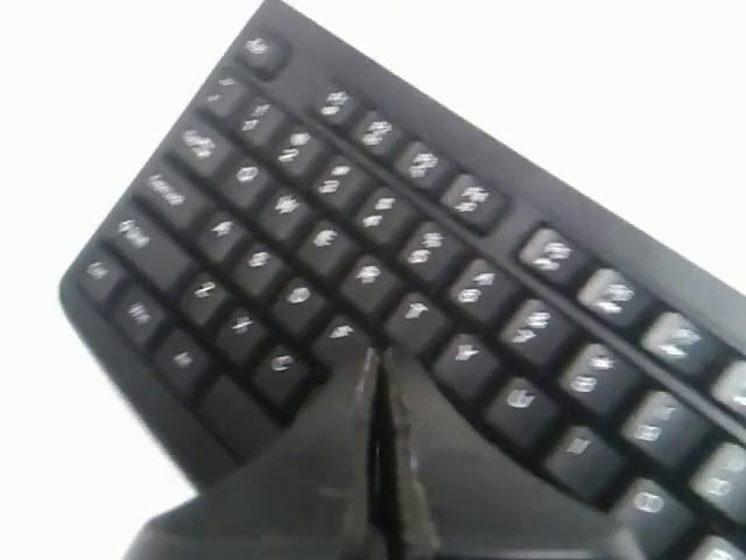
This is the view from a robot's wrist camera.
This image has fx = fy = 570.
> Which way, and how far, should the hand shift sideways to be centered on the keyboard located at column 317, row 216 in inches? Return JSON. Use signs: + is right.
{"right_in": -0.7}
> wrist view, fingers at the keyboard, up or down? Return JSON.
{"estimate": "up"}
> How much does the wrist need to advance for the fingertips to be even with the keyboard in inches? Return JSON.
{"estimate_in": 3.1}
